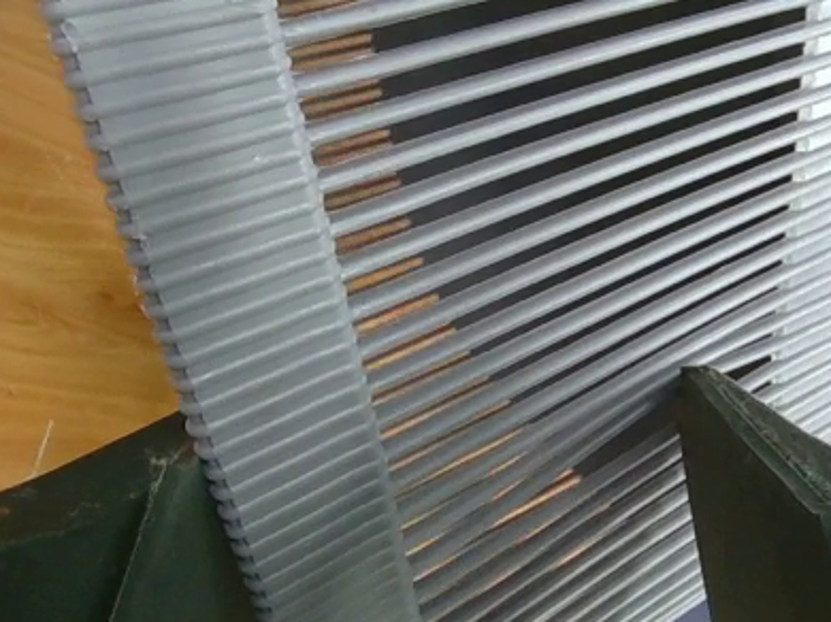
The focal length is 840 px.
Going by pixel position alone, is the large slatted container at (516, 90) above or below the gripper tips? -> Above
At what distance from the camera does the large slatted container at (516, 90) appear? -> 10.6cm
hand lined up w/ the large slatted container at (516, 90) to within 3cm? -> No
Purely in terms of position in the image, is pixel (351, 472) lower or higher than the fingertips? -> Lower
